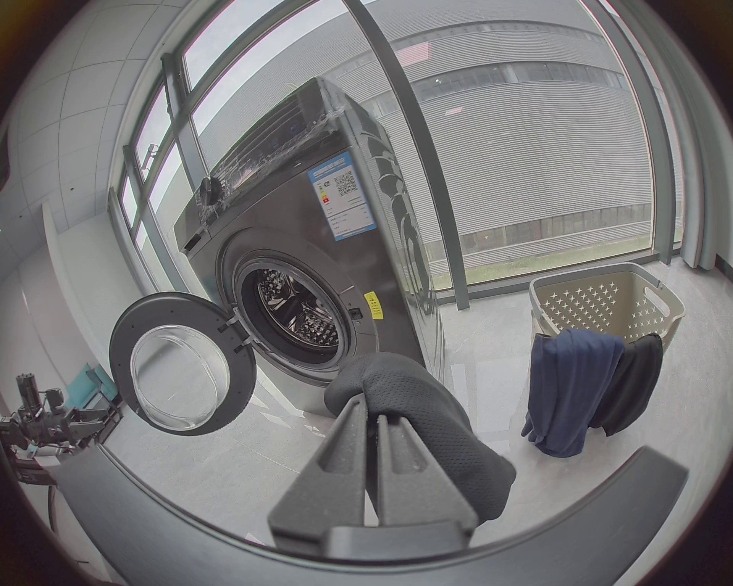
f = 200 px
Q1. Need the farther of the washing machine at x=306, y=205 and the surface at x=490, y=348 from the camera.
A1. The more distant is the surface at x=490, y=348.

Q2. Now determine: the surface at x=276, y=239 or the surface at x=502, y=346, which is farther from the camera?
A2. The surface at x=502, y=346 is deeper.

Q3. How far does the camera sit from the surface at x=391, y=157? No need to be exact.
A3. The depth is 432 millimeters.

